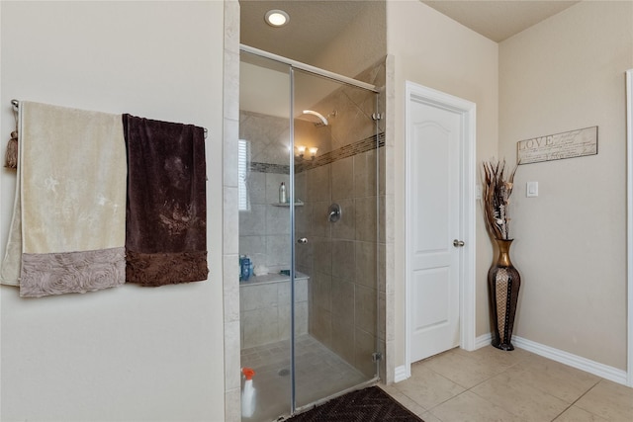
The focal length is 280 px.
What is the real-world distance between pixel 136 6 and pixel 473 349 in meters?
3.32

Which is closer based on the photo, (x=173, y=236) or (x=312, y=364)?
(x=173, y=236)

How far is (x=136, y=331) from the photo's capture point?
1288mm

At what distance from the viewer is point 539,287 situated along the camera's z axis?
2.41 m

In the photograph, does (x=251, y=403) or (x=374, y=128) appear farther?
(x=374, y=128)

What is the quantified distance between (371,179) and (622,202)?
1743mm

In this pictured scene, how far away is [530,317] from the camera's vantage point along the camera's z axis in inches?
97.0

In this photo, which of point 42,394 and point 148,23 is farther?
point 148,23

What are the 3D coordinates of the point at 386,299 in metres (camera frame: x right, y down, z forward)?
(0.50, 0.64, 2.00)

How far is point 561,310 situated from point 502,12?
249 cm

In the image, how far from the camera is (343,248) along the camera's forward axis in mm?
2219

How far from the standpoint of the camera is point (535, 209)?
2.43 meters

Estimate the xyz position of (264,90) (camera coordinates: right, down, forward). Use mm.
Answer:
(-349, -812, 1881)

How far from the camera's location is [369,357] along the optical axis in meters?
2.10

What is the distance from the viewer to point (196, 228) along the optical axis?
4.49 ft

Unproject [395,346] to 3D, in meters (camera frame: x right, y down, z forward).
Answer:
(0.57, 0.99, 2.04)

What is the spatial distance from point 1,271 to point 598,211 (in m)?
3.44

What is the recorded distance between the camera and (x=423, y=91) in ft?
7.15

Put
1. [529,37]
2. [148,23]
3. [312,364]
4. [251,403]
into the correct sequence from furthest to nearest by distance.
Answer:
1. [529,37]
2. [312,364]
3. [251,403]
4. [148,23]

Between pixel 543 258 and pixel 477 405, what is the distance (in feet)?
4.57

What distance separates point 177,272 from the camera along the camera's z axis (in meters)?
1.33

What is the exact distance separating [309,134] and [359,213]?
2.33ft

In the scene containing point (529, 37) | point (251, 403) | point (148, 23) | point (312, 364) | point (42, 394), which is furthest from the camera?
point (529, 37)
